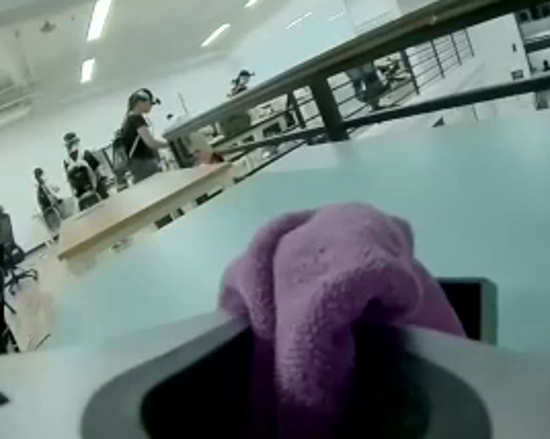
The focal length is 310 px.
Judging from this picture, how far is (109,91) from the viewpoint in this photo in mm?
5468

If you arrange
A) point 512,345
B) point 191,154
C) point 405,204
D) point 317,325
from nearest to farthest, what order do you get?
point 317,325, point 512,345, point 405,204, point 191,154

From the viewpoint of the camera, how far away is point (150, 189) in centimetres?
161.7

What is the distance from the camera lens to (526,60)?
467.6 centimetres

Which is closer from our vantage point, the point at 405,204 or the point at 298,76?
the point at 405,204

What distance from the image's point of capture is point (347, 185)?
0.566 m

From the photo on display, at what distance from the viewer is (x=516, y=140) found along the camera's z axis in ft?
1.354

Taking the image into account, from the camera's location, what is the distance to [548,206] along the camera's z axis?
25.8 centimetres

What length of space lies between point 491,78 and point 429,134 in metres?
6.517

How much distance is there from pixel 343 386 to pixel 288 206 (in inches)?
20.04

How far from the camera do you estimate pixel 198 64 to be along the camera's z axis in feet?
18.243

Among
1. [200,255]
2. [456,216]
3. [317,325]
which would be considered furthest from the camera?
[200,255]

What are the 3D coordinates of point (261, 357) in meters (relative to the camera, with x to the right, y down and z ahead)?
(-0.004, 0.044, 0.098)

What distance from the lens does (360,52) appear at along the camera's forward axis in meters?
0.747

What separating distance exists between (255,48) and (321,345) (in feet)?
21.487

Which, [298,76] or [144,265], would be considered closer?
[144,265]

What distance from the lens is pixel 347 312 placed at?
0.086 metres

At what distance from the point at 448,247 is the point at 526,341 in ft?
0.449

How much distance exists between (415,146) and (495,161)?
22.2cm

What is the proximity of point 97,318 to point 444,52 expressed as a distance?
650.2 cm

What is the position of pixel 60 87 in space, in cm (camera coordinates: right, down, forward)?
(-428.1, -240.5, 504.8)

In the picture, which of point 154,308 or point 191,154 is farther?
point 191,154

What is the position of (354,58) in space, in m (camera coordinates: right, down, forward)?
(0.224, -0.450, 0.775)
